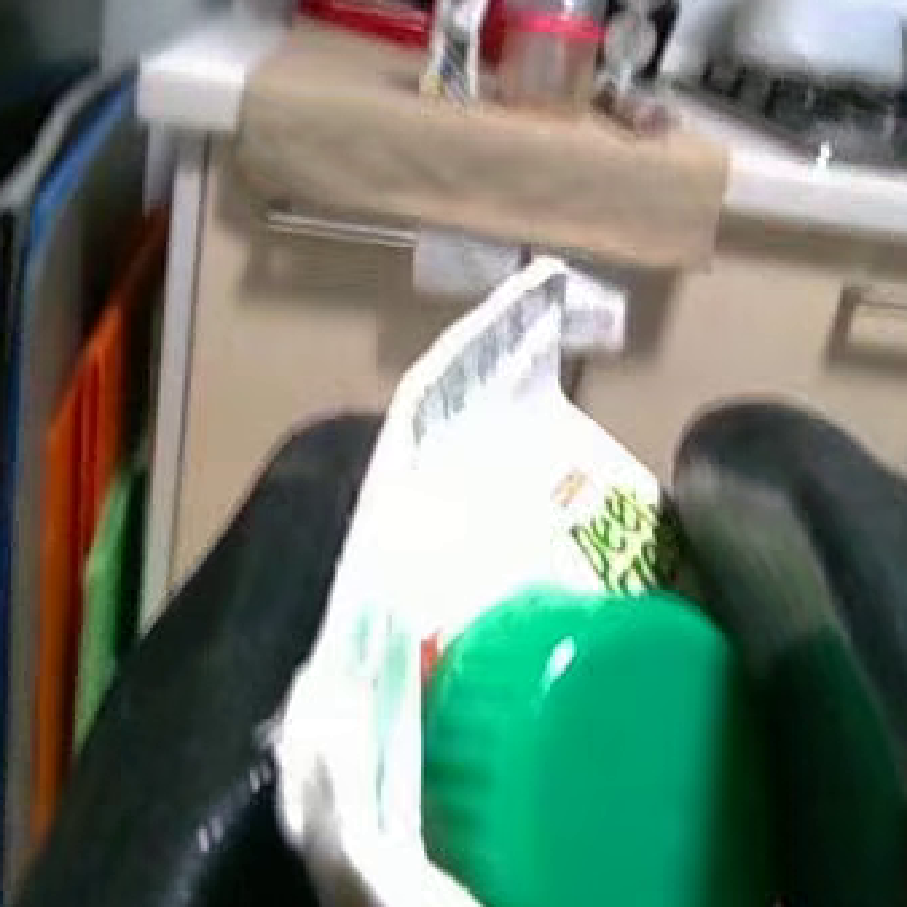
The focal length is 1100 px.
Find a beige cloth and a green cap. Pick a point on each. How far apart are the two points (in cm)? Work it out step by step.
Beige cloth: at (336, 124), depth ≈ 72.4 cm
Green cap: at (591, 747), depth ≈ 6.9 cm
Gap in the image plane ≈ 19.0 cm
Depth gap = 72.4 - 6.9 = 65.5 cm
Total distance = sqrt(gap in the image plane^2 + depth gap^2) = sqrt(19.0^2 + 65.5^2) = 68.2 cm
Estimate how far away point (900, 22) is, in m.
1.042
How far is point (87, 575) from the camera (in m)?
0.769
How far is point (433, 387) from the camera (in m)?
0.089
